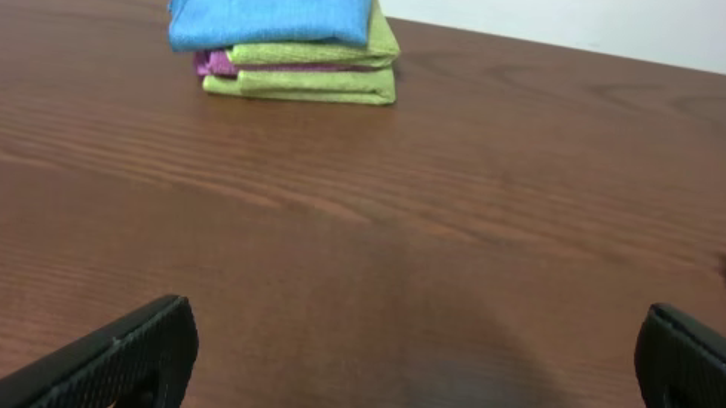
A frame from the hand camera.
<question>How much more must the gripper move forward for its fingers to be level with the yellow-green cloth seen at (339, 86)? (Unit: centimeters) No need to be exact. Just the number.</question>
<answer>34</answer>
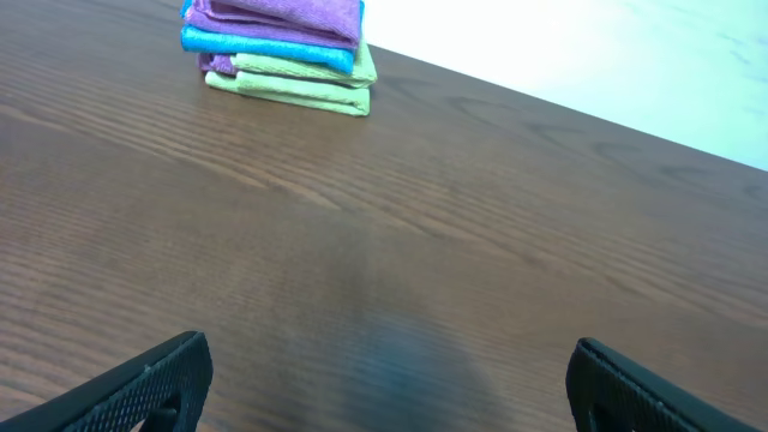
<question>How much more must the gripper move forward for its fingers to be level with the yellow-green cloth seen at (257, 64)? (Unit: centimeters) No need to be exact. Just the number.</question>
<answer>32</answer>
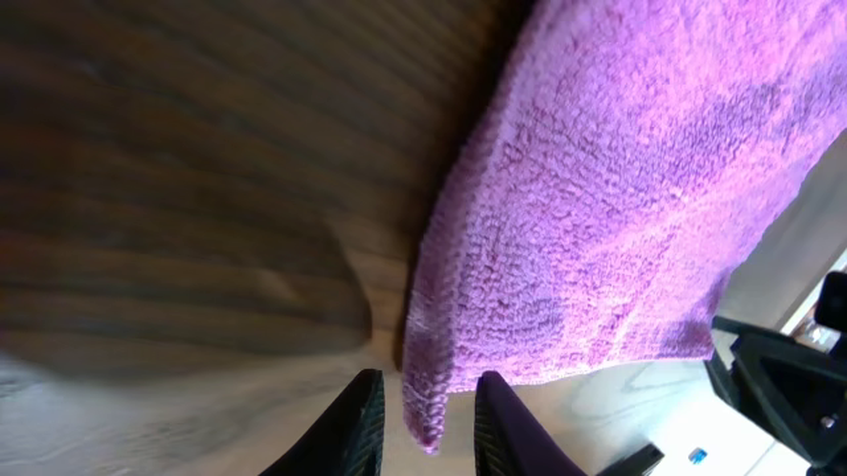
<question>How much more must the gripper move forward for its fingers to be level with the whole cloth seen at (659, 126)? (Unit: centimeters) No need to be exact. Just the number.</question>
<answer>6</answer>
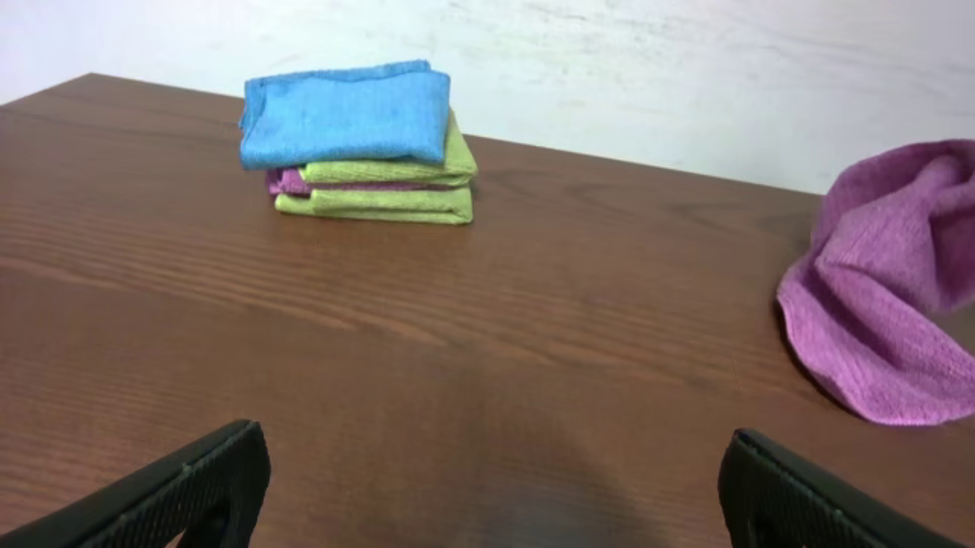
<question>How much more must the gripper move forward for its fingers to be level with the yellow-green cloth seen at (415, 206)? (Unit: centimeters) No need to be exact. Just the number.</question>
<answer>34</answer>
